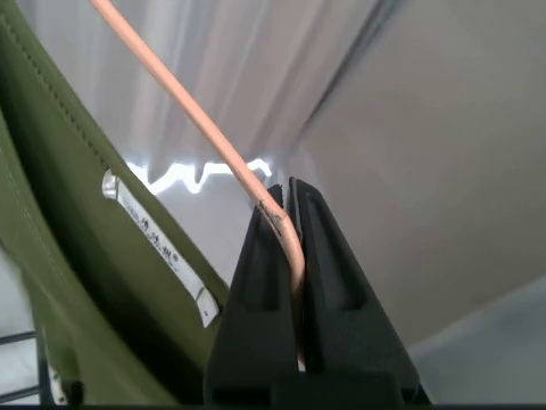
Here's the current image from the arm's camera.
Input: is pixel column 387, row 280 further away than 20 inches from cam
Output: Yes.
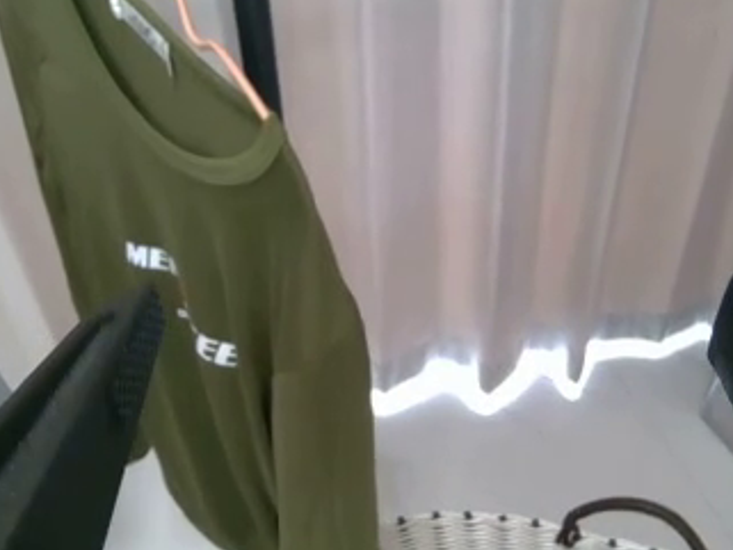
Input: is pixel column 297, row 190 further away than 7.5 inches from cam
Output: Yes.
